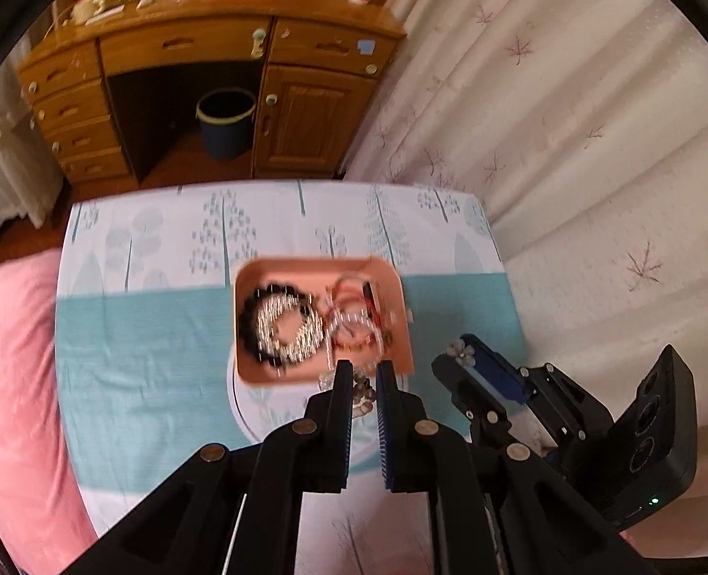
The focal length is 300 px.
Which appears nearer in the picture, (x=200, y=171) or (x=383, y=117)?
(x=383, y=117)

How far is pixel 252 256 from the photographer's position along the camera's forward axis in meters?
0.330

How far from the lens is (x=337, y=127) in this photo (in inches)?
35.73

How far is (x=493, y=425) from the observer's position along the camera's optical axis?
0.436 feet

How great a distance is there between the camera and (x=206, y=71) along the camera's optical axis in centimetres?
86.8

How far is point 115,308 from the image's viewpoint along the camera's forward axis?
0.256m

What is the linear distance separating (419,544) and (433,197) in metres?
0.519

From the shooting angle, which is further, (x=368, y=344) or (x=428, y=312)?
(x=428, y=312)

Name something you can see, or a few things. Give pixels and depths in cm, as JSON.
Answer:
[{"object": "pink tray", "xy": [395, 287], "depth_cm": 32.9}]

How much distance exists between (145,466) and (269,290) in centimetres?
24.7

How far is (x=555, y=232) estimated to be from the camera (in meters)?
0.364

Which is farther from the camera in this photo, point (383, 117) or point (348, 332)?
point (383, 117)

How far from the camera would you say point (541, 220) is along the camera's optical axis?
16.12 inches

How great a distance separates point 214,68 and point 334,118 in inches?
24.02

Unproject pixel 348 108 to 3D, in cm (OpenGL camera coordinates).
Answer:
(-2.0, 57.4, -83.0)

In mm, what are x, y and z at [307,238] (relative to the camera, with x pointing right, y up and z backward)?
(-58, 61, -360)

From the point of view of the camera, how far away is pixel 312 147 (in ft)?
3.239

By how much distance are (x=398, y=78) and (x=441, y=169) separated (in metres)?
0.306
